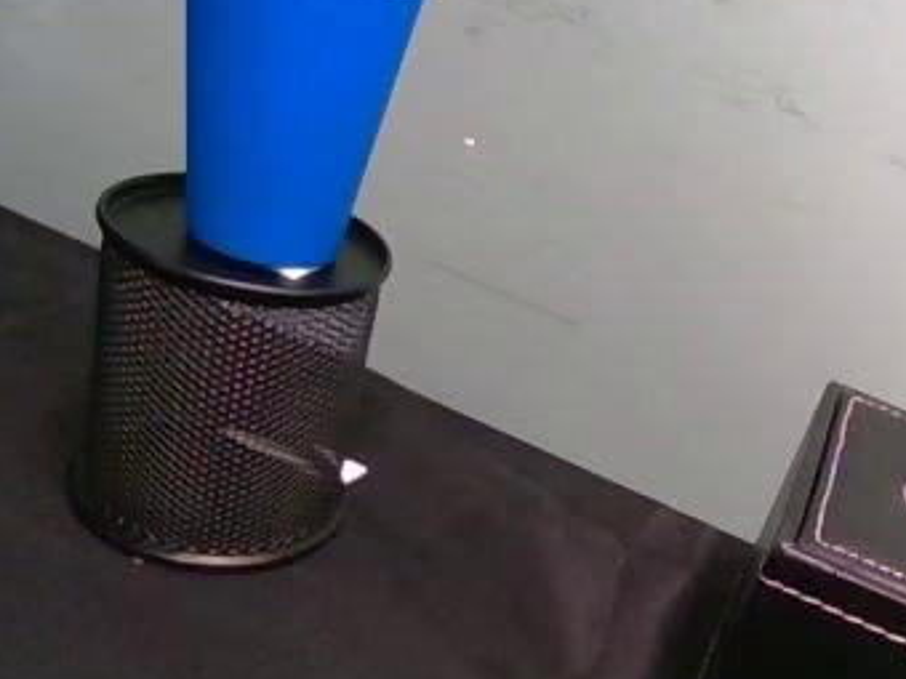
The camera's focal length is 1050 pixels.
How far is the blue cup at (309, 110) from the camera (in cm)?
26.8
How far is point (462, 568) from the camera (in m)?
0.361
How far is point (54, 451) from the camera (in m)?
0.349
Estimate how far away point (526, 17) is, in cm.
65.4
